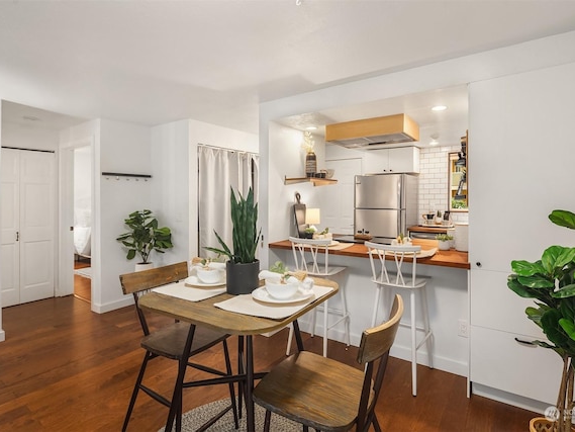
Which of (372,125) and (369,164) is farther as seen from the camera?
(369,164)

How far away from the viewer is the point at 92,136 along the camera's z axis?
415 centimetres

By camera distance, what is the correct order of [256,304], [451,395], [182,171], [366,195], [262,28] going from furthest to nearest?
[366,195] > [182,171] > [451,395] > [262,28] > [256,304]

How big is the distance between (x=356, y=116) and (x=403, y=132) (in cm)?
47

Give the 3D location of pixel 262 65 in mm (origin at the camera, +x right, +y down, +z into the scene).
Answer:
(-186, -1120, 2465)

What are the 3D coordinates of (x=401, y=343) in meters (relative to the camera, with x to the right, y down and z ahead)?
(1.00, 1.11, 2.85)

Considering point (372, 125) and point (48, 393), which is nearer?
point (48, 393)

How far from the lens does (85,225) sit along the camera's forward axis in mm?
6327

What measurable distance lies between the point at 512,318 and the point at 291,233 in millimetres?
2145

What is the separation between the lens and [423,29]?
195 centimetres

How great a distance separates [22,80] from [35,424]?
2.58 meters

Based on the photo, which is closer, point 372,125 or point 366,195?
point 372,125

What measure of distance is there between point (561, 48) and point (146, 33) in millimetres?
2528

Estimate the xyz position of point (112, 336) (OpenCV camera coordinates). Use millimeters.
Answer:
(-1753, 1208, 3369)

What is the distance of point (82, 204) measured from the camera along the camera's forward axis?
6372mm

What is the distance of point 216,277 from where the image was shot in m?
1.73

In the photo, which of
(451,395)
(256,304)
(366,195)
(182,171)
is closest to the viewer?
(256,304)

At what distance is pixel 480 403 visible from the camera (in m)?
2.19

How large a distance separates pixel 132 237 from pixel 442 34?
3.81 m

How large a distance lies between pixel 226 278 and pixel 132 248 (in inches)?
123

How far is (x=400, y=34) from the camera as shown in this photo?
2005 millimetres

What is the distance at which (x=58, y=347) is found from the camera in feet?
10.3

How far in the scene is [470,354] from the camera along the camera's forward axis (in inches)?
88.7
